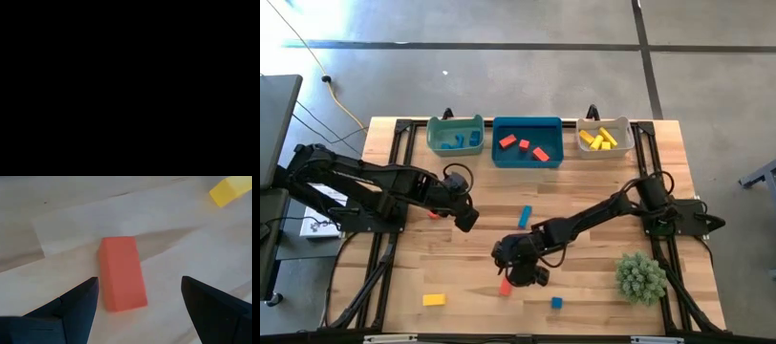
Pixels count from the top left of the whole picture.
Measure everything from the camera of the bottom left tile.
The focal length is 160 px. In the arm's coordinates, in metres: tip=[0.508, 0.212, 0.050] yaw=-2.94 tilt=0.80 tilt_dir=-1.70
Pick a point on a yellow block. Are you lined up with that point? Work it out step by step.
Yellow block: pixel (232, 187)
Going straight down, the gripper lands at: (130, 288)
Offset right in the image ≈ 0.150 m
Offset up in the image ≈ 0.149 m
Image right, in the arm's axes = (cos(yaw), sin(yaw)) = (cos(-2.94), sin(-2.94)) = (-0.980, -0.200)
Image up, in the arm's axes = (-sin(yaw), cos(yaw)) = (0.200, -0.980)
Move = offset right × image right + offset up × image up = 0.150 × (-0.980, -0.200) + 0.149 × (0.200, -0.980) = (-0.117, -0.176) m
Goal = tip + move = (0.508, 0.212) + (-0.117, -0.176) = (0.391, 0.036) m
Distance to move = √((-0.117)² + (-0.176)²) = 0.211 m
Lined up (within 0.02 m)? 0.211 ≥ 0.02, so no
